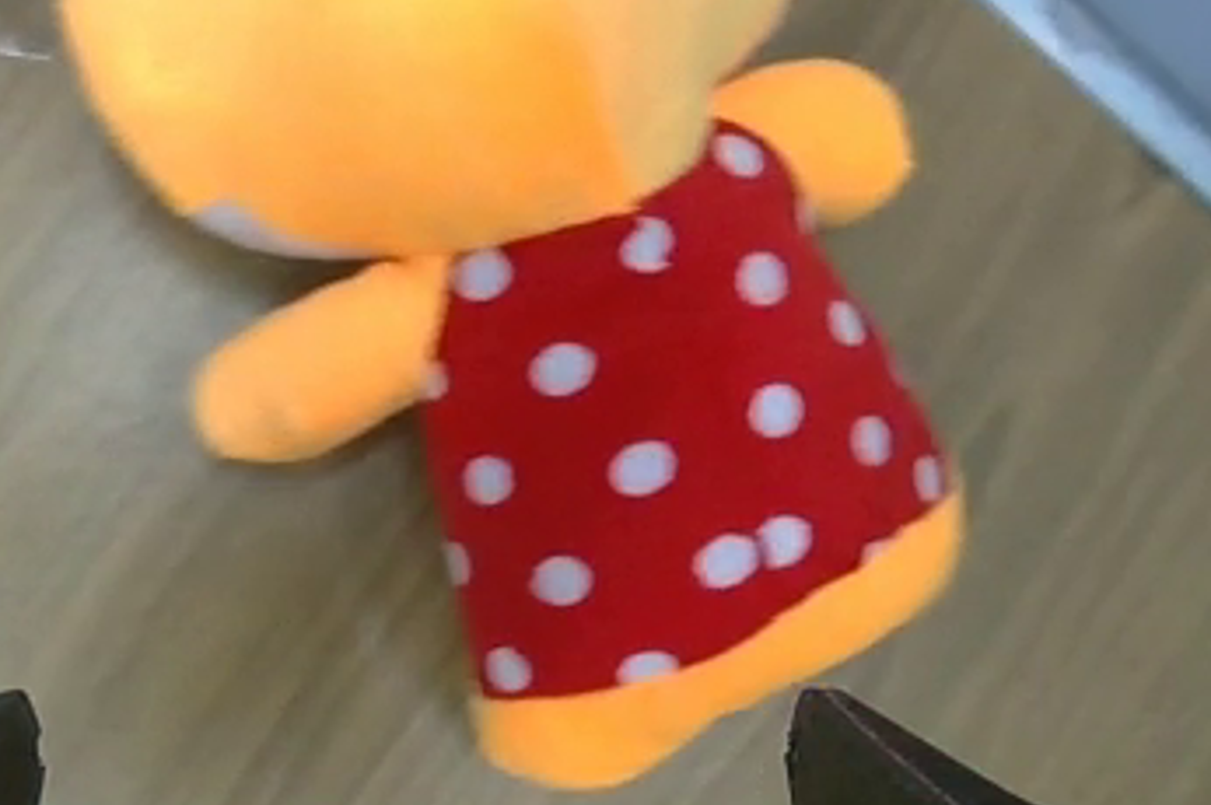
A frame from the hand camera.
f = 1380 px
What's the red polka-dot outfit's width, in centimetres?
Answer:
7.2 cm.
